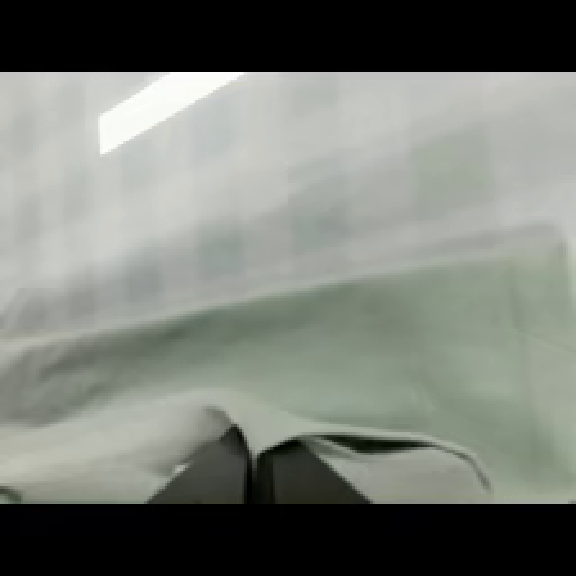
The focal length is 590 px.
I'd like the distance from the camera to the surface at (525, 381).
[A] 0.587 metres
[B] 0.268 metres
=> B
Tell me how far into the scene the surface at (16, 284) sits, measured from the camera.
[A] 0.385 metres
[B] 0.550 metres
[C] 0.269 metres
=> B
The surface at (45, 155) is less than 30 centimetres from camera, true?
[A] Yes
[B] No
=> B
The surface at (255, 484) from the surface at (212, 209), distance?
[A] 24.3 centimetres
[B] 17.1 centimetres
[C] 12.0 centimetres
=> A
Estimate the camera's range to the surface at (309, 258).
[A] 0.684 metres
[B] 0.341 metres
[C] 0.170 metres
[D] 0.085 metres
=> B
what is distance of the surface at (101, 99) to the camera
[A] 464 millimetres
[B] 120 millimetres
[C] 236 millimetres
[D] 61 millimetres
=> A
